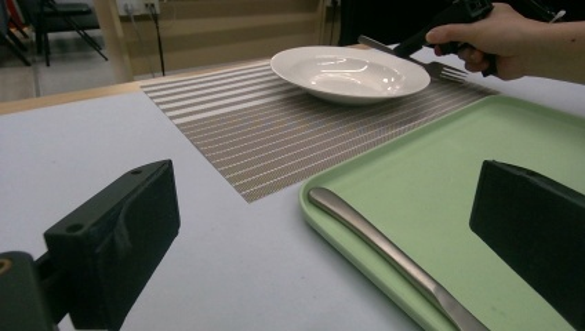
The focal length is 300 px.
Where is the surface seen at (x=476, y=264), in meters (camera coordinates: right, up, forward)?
(0.117, -0.063, 0.189)

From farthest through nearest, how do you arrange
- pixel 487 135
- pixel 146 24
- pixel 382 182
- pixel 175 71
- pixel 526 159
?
pixel 175 71 → pixel 146 24 → pixel 487 135 → pixel 526 159 → pixel 382 182

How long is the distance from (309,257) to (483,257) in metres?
0.114

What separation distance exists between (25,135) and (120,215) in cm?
31.9

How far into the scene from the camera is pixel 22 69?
242.6cm

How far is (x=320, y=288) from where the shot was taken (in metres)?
0.173

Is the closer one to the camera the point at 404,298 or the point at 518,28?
the point at 404,298

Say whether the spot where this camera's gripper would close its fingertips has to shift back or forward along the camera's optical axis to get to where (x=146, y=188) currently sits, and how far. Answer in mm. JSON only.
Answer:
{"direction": "back", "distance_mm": 38}

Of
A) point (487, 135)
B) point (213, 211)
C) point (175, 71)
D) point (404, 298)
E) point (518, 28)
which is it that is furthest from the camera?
point (175, 71)

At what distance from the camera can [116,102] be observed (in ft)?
1.189

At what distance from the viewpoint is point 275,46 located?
6.098 feet

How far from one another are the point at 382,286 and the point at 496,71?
0.400 meters

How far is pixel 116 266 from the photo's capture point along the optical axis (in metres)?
0.063

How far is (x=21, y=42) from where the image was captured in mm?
2841

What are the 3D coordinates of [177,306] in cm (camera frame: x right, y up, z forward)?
(-6.2, -7.6, 16.0)

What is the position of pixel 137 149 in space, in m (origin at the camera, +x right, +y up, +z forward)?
(-0.146, 0.015, 0.280)

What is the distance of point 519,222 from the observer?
0.263ft

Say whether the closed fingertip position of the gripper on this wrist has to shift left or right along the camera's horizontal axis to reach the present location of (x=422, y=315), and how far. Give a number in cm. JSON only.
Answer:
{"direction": "right", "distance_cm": 5.6}

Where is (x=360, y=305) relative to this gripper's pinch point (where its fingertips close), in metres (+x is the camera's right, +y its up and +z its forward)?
(0.028, -0.076, 0.054)

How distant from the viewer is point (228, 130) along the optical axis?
31.8 centimetres

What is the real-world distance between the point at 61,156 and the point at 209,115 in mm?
146

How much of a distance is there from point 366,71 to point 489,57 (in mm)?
167

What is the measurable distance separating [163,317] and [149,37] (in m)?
1.529

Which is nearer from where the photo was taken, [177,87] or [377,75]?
[177,87]

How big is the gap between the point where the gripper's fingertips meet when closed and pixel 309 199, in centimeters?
11.5

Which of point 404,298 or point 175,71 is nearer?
point 404,298

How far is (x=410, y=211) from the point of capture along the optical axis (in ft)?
0.742
